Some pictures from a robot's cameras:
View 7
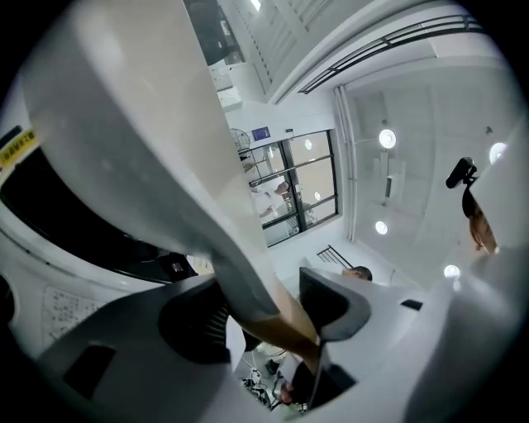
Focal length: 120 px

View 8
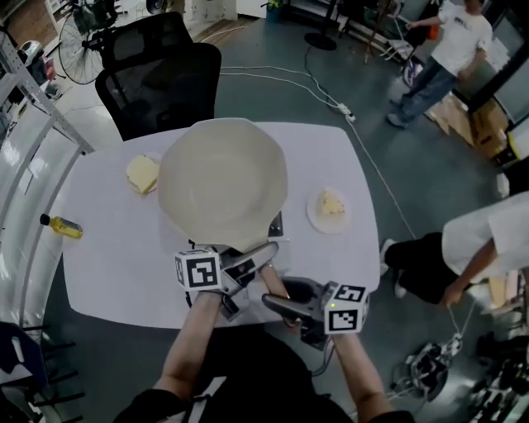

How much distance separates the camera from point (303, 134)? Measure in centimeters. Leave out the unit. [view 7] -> 330
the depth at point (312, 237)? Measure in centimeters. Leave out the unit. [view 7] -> 483
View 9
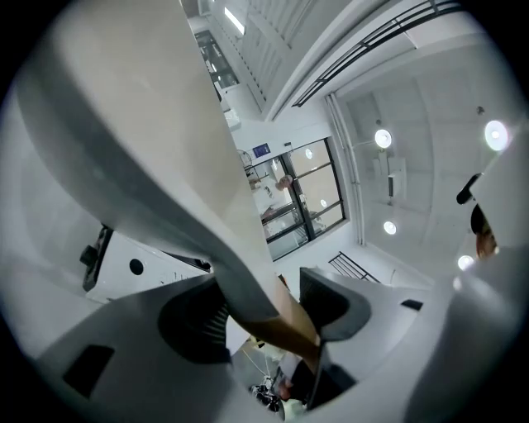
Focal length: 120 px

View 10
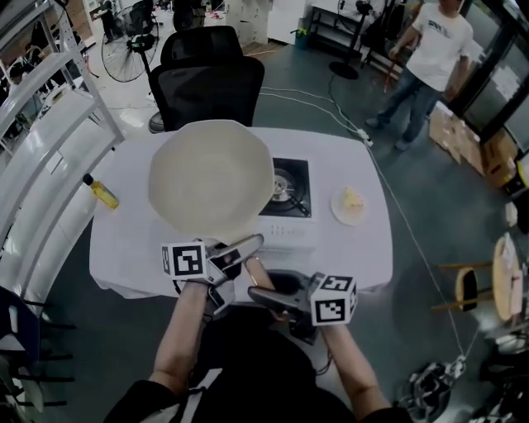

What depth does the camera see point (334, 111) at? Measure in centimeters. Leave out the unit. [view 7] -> 319
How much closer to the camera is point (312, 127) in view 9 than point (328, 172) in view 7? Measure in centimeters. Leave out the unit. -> 96
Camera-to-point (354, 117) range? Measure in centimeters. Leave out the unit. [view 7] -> 321
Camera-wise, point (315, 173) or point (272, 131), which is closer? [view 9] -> point (272, 131)
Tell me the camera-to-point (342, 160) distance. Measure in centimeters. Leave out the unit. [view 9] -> 393
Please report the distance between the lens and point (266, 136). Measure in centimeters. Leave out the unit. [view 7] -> 302
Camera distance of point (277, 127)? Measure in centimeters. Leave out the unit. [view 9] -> 320
